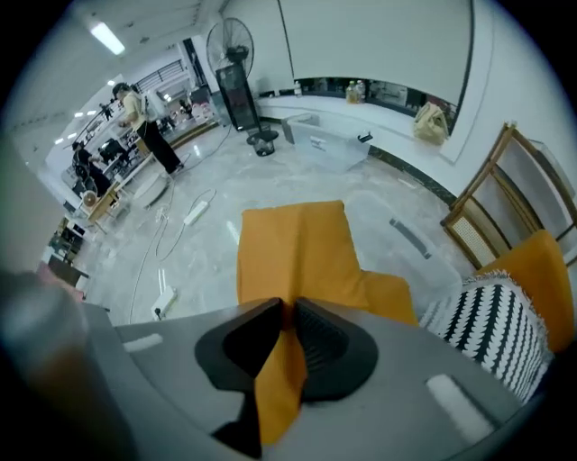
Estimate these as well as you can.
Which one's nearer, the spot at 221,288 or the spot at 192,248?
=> spot at 221,288
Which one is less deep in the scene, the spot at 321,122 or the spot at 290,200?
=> spot at 290,200
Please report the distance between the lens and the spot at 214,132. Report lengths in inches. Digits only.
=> 93.2
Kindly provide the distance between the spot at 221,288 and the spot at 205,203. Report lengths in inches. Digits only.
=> 26.5
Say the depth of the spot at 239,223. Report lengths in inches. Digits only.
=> 31.5
